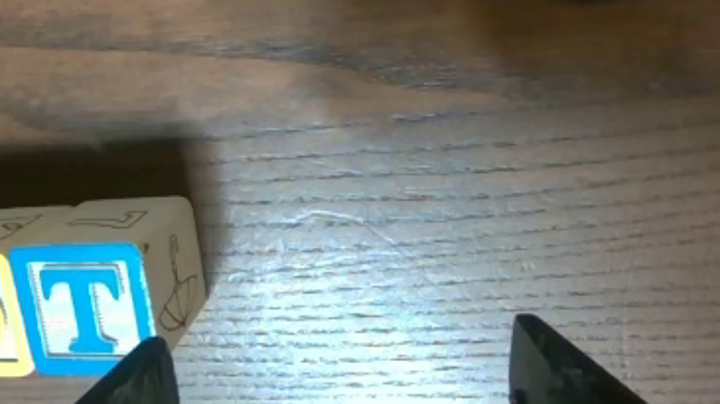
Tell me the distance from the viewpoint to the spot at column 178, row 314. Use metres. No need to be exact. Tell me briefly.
Around 0.14 meters.

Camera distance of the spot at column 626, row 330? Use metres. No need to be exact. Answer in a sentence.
It's 0.15 meters away.

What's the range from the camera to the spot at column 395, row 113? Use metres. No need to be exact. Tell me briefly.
Around 0.14 meters.

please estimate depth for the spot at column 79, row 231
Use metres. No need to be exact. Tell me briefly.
Close to 0.13 meters.

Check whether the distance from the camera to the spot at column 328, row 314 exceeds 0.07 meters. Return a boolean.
True

